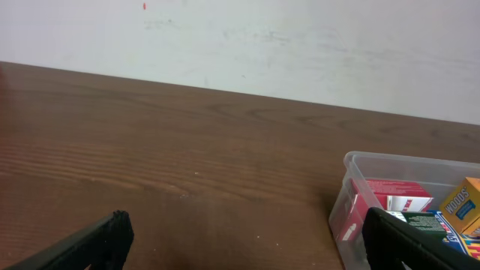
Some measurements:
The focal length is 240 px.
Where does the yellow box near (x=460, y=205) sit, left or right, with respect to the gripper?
right
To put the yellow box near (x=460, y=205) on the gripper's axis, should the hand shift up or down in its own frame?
down
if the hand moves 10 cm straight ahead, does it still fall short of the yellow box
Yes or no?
yes
